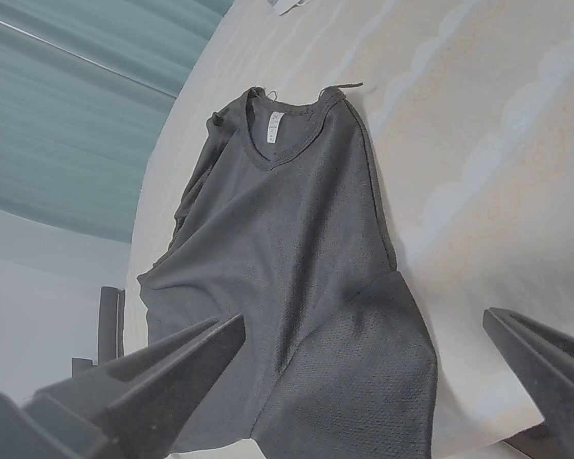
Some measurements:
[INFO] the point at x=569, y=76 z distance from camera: 0.06 metres
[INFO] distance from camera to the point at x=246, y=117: 0.30 metres
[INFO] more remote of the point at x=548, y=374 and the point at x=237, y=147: The point at x=237, y=147
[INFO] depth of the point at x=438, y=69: 0.11 metres
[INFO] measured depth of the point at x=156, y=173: 1.05 metres
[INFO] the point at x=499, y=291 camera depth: 0.08 metres
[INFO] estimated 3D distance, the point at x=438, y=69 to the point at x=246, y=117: 0.23 metres
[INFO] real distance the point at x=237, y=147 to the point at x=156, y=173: 0.90 metres
